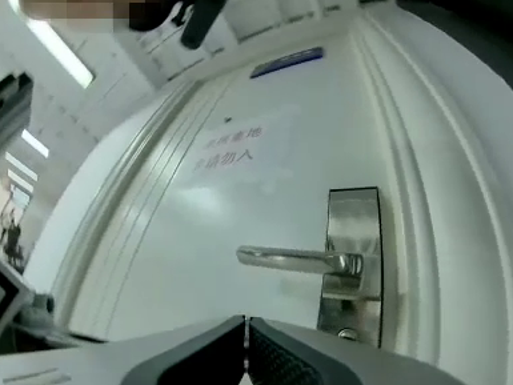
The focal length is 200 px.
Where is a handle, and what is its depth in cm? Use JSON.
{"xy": [275, 257], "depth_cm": 20.6}
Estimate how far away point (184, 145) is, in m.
0.627
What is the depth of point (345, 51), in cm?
50.8
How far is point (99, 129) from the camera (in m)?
2.474
